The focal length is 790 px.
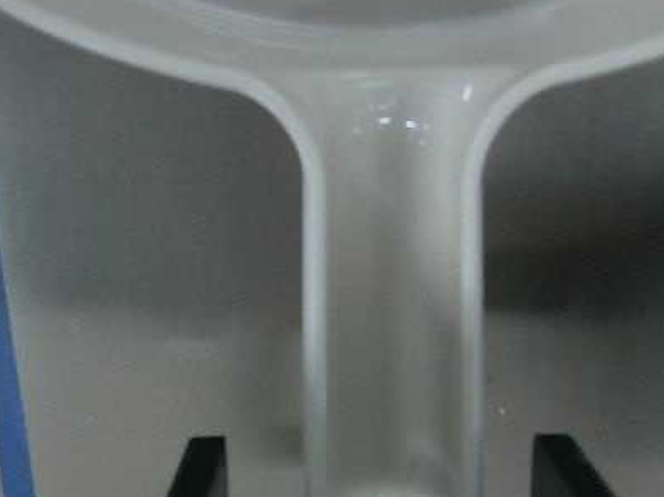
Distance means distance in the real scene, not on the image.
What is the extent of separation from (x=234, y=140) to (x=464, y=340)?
0.088 metres

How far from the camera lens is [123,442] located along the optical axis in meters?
0.223

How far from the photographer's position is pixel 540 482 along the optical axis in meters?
0.143

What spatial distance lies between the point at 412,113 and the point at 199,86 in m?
0.074

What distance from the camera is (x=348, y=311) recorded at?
14.6cm

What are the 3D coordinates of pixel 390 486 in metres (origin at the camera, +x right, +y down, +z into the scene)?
(0.011, 0.044, 0.144)

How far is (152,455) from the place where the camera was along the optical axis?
223 mm

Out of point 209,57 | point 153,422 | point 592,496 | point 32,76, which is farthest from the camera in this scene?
point 153,422

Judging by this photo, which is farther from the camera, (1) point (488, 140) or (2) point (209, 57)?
(2) point (209, 57)

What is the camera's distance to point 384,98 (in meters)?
0.146

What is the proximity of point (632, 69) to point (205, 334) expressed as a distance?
12.8 centimetres

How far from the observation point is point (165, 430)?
22.1cm

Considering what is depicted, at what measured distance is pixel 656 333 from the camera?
208 millimetres

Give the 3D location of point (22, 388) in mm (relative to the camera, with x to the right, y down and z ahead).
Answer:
(-87, 40, 220)

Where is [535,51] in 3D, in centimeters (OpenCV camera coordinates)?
(4.3, -4.2, 17.0)

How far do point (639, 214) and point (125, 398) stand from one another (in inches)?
5.78

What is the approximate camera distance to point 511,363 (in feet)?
0.694

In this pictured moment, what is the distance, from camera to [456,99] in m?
0.144

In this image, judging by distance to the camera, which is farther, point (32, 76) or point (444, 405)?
point (32, 76)

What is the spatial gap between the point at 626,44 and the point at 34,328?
164 millimetres

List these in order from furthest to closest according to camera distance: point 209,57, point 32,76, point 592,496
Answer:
point 32,76, point 209,57, point 592,496

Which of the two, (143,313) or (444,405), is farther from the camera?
(143,313)

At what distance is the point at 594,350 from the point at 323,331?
9.7 centimetres
